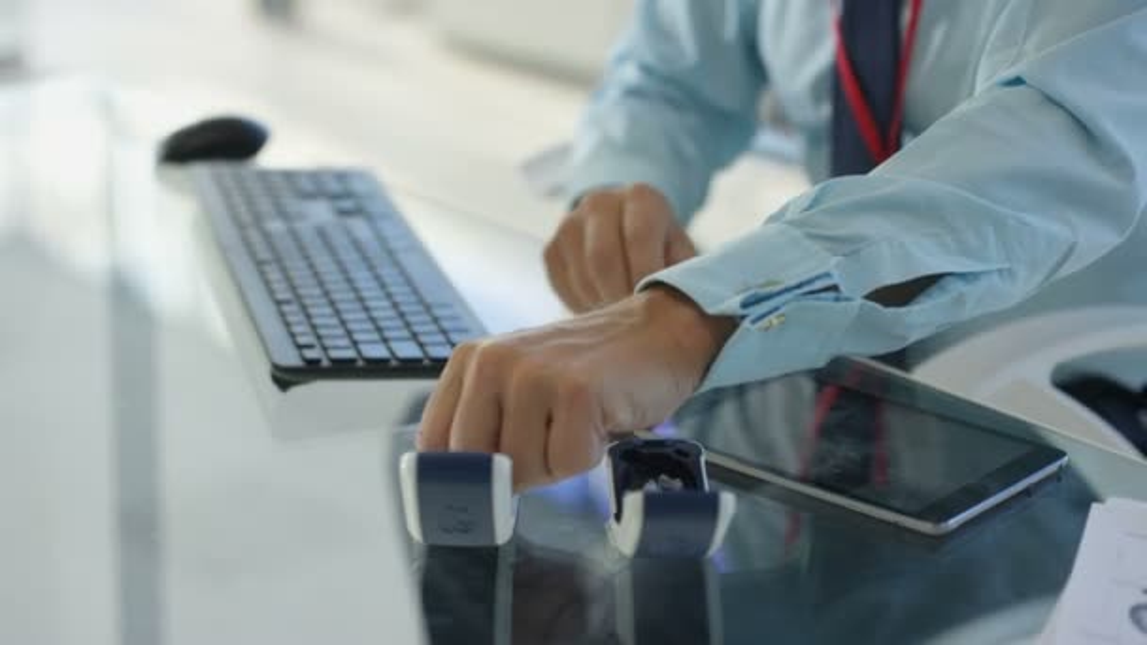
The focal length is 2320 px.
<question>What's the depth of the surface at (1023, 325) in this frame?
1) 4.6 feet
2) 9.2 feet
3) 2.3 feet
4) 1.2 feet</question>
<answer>1</answer>
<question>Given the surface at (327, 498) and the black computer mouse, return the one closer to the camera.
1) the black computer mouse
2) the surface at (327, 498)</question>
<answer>2</answer>
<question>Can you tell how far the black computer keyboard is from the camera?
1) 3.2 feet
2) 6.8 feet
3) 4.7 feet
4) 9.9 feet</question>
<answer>3</answer>
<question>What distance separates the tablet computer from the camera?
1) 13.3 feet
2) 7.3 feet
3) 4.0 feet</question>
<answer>3</answer>
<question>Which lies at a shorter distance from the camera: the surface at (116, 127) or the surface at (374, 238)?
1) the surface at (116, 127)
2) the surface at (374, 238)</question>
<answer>2</answer>
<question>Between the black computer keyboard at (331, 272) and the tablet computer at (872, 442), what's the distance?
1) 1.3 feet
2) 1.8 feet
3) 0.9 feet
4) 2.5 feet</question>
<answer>1</answer>
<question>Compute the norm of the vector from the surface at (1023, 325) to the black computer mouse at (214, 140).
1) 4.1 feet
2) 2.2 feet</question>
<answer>2</answer>
